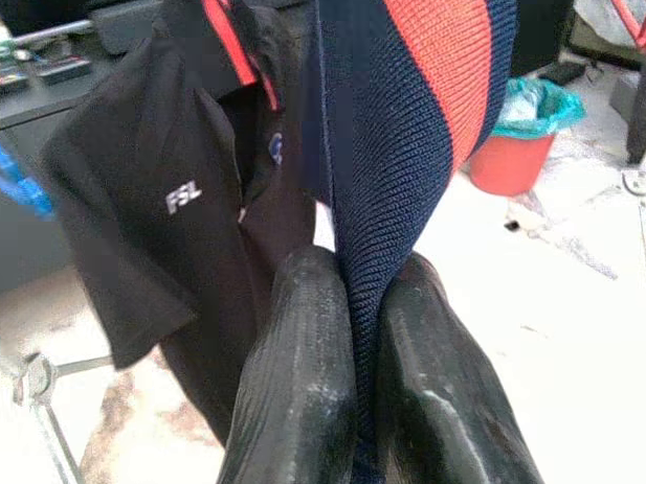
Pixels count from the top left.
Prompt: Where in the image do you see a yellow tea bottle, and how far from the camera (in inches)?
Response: I'd need a view that shows the yellow tea bottle, and this one doesn't.

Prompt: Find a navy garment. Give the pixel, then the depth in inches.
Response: (x=402, y=122), 2.7 inches

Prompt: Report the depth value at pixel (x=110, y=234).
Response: Estimated at 13.1 inches.

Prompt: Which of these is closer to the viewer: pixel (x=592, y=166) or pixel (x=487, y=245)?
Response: Looks like pixel (x=487, y=245).

